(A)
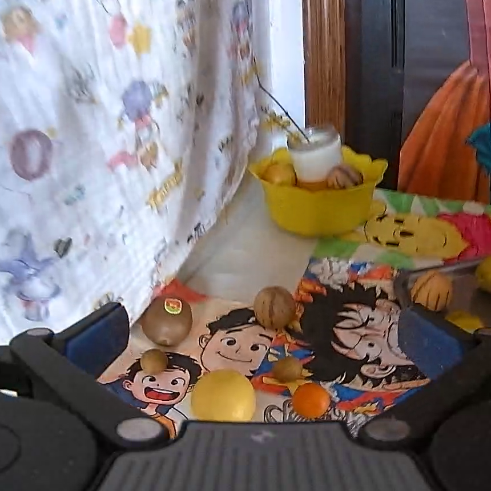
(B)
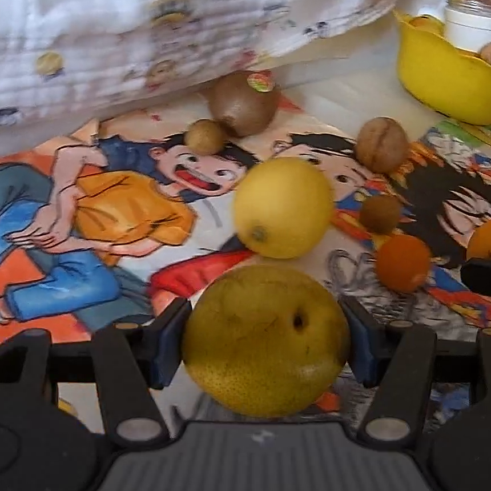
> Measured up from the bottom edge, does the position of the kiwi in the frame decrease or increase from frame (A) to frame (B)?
increase
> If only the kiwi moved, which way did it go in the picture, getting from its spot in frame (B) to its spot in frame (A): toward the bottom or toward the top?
toward the bottom
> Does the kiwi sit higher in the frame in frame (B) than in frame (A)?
yes
